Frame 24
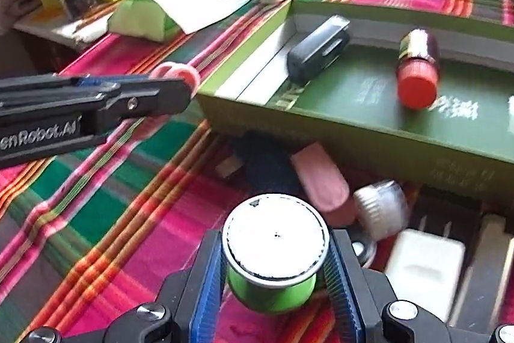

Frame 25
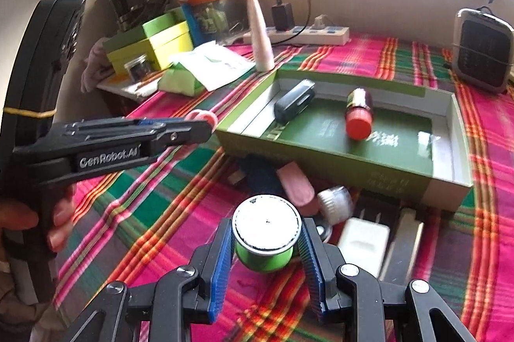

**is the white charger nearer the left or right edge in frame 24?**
right

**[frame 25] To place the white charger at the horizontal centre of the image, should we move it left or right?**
left

